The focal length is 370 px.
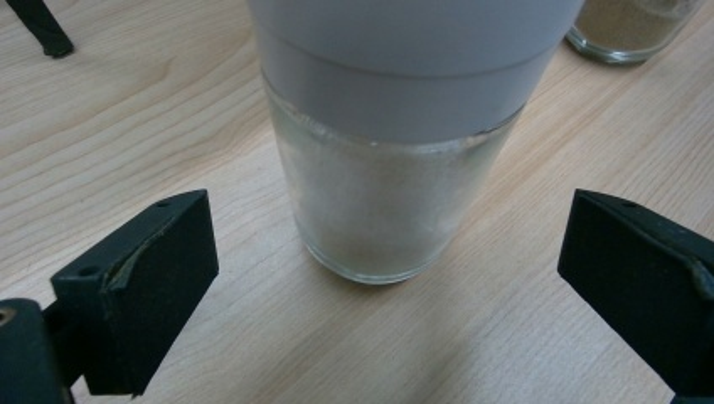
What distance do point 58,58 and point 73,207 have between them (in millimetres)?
107

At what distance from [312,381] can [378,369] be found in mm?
21

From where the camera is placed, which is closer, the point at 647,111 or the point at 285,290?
the point at 285,290

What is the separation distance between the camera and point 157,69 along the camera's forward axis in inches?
7.60

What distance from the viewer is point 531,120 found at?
18.4 centimetres

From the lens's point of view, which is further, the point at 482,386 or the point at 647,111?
the point at 647,111

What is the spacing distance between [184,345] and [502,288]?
4.42 inches

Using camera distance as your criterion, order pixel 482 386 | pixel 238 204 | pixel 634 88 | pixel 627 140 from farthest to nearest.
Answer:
1. pixel 634 88
2. pixel 627 140
3. pixel 238 204
4. pixel 482 386

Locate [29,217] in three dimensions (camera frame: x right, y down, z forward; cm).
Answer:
(-12.9, 0.6, 14.3)

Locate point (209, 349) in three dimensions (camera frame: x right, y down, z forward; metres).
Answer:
(-0.048, 0.048, 0.119)

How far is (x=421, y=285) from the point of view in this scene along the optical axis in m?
0.133

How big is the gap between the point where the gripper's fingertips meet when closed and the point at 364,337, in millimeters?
45

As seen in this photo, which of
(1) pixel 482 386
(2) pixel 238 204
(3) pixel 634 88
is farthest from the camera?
(3) pixel 634 88

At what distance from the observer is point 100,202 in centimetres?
14.7

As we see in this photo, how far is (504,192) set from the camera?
157 millimetres

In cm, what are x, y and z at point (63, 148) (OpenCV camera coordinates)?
(-13.1, -2.4, 16.2)

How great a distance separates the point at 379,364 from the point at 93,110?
17.6cm

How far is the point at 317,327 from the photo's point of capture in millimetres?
123

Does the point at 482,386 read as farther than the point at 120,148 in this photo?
No

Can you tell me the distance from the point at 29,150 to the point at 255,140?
99mm

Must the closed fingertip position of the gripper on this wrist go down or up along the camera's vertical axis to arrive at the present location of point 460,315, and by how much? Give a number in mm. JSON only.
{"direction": "down", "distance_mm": 38}

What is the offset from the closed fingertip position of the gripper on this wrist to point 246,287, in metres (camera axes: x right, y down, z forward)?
(-0.049, 0.028, 0.018)

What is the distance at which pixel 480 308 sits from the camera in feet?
0.424

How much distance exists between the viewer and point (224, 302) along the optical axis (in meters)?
0.127

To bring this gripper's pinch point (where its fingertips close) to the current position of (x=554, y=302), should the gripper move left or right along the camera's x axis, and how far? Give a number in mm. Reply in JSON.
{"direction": "right", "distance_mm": 63}

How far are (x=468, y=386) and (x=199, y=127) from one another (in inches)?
6.09

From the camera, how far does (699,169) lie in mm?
173
